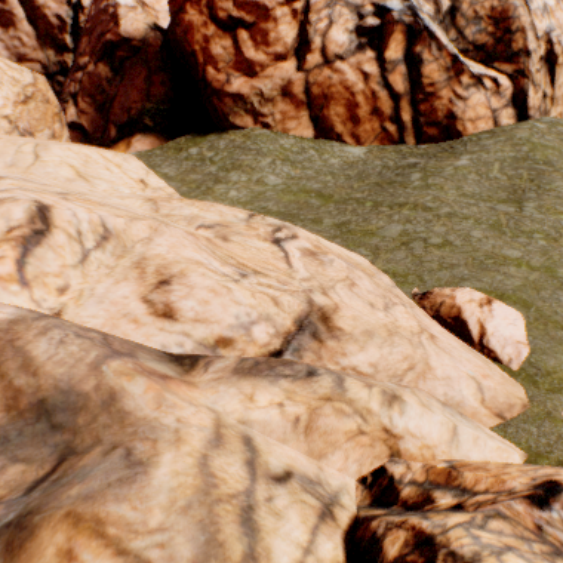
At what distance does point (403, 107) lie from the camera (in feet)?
107

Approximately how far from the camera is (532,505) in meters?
4.67

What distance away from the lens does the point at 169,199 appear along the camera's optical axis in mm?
15923

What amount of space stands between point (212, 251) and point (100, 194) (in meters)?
5.69

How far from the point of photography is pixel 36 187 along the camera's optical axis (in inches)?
488

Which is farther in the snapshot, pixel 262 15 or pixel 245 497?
pixel 262 15

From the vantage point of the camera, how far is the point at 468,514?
183 inches

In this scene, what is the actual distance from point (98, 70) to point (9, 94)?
17.4 metres

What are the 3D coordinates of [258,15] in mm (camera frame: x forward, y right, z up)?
(33583, -1362, 18270)

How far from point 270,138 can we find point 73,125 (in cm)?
1813

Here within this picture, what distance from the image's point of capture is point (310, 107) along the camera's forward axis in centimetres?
3294

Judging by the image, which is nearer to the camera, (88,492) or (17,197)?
(88,492)

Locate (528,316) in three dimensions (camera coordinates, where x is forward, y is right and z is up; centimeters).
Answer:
(1316, 730, -103)

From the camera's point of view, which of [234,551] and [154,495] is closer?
[234,551]

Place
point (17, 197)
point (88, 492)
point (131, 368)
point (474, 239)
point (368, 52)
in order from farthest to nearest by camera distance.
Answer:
point (368, 52)
point (474, 239)
point (17, 197)
point (131, 368)
point (88, 492)

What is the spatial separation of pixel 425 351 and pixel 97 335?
6.82 meters

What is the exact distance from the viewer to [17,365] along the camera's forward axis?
630 cm

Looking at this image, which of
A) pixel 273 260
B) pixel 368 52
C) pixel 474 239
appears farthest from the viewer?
pixel 368 52

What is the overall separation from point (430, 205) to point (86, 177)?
14.5m

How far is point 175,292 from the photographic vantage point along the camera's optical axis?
960cm

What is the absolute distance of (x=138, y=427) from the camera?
19.4 ft

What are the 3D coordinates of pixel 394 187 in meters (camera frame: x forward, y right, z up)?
(25.20, 6.23, 5.07)

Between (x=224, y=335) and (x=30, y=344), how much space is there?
11.6ft
